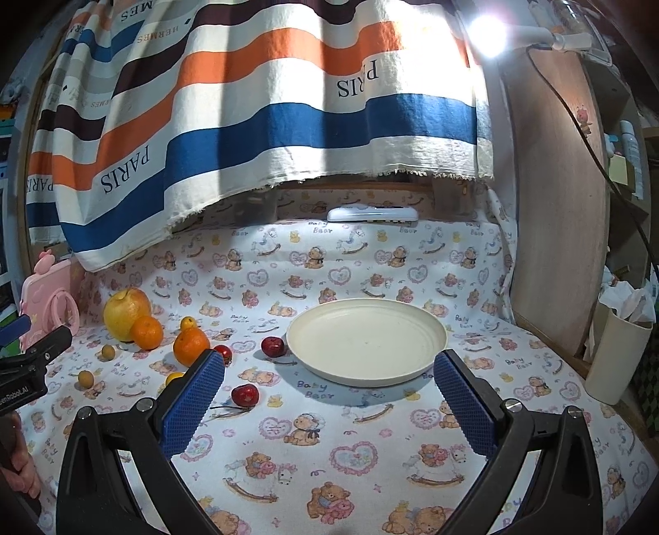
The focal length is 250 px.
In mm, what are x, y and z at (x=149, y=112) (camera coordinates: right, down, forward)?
(-315, -288, 286)

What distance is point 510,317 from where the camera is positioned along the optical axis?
382mm

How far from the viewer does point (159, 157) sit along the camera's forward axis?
0.997 feet

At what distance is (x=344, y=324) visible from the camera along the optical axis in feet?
1.161

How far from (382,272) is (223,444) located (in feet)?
1.083

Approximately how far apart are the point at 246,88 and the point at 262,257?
0.268 meters

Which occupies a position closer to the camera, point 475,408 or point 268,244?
point 475,408

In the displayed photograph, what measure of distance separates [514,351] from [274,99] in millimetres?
469

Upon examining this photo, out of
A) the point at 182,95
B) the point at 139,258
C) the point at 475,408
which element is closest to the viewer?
the point at 475,408

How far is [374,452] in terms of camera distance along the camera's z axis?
159 millimetres

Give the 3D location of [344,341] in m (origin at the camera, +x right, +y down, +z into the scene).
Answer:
(0.019, 0.081, 0.314)

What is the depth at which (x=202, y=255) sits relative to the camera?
385 mm

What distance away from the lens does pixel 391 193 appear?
48.6 centimetres

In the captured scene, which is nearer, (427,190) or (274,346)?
(274,346)

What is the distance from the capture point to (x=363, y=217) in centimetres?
37.2

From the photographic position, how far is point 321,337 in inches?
12.74

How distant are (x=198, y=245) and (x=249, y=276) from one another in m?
0.103
